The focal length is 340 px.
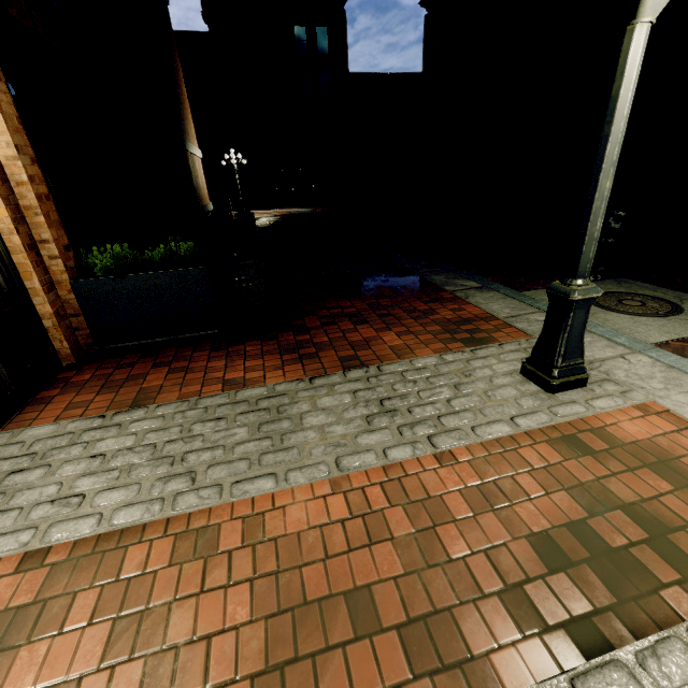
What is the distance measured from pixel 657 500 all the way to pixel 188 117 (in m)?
21.4

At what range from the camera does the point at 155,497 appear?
2.13 metres

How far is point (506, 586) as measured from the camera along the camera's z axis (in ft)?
5.23

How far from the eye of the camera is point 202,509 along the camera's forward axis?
2.06 meters

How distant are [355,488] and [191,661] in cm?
108

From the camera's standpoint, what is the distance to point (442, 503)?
2.00m

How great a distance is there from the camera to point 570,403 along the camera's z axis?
272 cm

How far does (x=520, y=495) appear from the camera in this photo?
6.63 feet

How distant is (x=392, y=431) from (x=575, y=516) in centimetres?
116

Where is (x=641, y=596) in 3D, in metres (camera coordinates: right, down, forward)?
(1.32, 1.12, 1.53)

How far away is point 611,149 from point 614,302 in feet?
11.5

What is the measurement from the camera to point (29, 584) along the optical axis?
1721mm

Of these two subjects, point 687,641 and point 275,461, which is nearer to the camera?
point 687,641

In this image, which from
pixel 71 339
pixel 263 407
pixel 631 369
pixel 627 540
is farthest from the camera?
pixel 71 339

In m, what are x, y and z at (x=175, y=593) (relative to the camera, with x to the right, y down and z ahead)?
(-0.81, 1.20, 1.65)

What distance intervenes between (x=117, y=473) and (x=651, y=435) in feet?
12.1

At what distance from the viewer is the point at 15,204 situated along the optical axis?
3406 mm

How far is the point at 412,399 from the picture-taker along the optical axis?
2.89 meters

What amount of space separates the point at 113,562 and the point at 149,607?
1.22 feet

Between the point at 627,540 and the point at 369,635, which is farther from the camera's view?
the point at 627,540

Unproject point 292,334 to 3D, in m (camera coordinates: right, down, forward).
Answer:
(-0.64, -0.11, 4.31)

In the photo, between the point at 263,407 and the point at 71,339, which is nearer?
the point at 263,407

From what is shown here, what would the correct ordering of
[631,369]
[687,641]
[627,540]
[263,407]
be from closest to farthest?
[687,641], [627,540], [263,407], [631,369]
